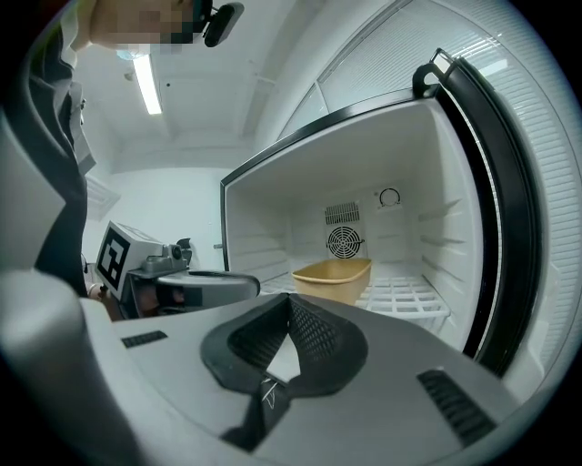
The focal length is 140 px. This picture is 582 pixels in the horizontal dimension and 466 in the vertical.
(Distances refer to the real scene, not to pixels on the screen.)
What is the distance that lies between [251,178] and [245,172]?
0.017m

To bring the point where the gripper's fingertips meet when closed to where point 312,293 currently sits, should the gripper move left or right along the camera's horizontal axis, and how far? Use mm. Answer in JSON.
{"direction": "right", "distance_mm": 39}

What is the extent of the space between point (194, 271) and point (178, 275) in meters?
0.036

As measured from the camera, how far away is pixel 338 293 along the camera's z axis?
176 millimetres

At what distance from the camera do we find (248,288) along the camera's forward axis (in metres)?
0.110

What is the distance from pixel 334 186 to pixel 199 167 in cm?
275.4

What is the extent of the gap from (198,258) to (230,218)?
7.309 feet

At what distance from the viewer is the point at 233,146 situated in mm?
2480

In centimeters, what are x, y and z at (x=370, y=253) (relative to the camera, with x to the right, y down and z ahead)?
(19.0, 5.9, 30.0)

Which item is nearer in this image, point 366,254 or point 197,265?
point 366,254

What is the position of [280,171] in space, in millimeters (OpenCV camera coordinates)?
(-19, -102, 232)

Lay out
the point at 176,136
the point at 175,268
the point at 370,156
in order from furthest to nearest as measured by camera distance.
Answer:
the point at 176,136, the point at 370,156, the point at 175,268

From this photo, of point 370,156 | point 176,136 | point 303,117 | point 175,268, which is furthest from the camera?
point 176,136

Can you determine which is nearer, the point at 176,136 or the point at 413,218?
the point at 413,218

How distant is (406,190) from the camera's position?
9.78 inches

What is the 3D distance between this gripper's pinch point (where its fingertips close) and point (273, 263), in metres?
0.275

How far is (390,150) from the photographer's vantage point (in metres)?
0.162

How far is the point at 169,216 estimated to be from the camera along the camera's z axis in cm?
183.2

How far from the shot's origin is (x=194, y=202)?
2045 millimetres

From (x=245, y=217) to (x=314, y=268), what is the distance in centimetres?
19.8

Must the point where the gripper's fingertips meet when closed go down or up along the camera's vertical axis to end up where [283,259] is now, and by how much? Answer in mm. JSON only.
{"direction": "down", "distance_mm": 40}

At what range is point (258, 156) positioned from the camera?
0.708 ft

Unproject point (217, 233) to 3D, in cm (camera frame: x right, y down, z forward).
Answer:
(-124.5, 7.4, 217.0)

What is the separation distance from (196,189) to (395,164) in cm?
269.6

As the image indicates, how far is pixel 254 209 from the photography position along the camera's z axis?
33.9cm

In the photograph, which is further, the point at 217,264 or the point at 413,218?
the point at 217,264

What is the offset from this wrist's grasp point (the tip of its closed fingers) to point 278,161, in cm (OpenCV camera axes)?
(-1.3, -15.9, 9.7)
